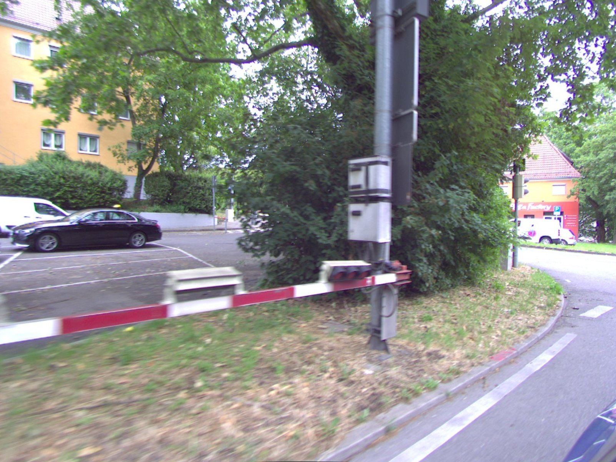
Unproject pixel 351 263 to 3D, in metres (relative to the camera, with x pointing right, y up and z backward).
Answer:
(0.38, -0.27, -3.35)

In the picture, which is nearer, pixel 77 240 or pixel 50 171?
pixel 77 240

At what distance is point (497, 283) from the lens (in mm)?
8649

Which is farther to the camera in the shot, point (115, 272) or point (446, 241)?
point (115, 272)

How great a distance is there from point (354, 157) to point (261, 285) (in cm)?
341

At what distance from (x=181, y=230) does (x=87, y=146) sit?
9757 mm

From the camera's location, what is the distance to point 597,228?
59602mm

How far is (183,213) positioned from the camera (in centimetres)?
2591

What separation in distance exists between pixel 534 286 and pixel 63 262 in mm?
12043

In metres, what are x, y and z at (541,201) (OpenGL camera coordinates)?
(24.45, 2.95, -40.41)

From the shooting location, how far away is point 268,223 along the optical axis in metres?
6.25

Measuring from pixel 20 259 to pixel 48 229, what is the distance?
181cm

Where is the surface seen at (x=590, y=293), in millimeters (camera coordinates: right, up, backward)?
(6581, -1395, -9010)

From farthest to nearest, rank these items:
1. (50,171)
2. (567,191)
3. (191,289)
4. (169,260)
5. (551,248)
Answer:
(567,191) → (551,248) → (50,171) → (169,260) → (191,289)

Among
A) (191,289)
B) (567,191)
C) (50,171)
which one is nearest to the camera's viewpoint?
(191,289)

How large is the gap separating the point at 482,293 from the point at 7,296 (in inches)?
343

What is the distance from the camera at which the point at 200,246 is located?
16.2 metres

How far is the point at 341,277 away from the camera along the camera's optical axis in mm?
6067

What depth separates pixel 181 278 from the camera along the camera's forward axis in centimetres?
871

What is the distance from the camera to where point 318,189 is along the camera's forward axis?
6271 millimetres

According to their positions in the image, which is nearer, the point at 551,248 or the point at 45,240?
the point at 45,240

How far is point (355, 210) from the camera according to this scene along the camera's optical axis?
4.02 metres

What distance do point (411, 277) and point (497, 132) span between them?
7.04m
